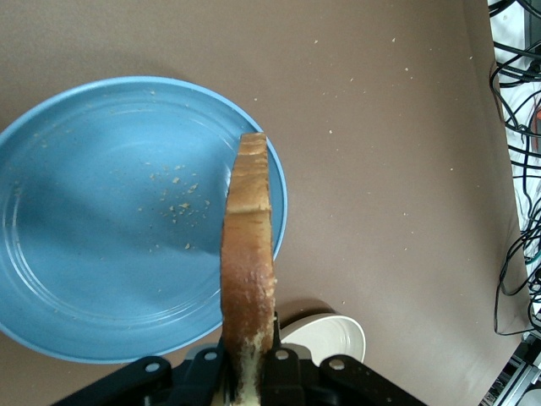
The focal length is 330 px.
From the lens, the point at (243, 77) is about 23.7 cm away.
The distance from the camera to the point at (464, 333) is 70.9 cm.
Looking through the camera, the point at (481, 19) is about 36.2 cm away.
